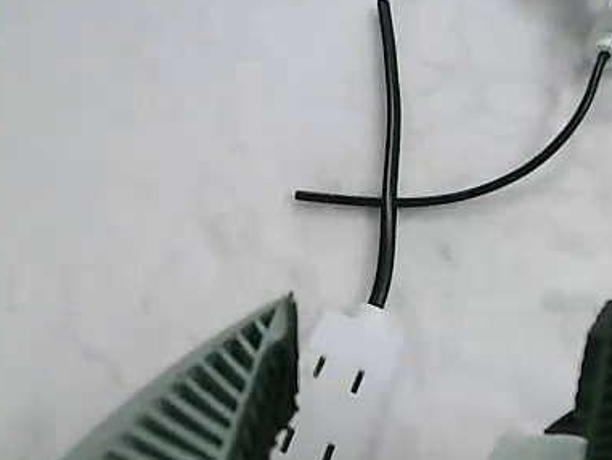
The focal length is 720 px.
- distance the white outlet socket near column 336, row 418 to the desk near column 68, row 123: 16.1 cm
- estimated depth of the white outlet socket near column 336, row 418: 21.5 cm
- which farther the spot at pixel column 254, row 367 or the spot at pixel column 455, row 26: the spot at pixel column 455, row 26
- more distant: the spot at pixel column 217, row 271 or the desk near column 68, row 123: the desk near column 68, row 123
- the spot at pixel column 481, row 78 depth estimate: 26.7 cm
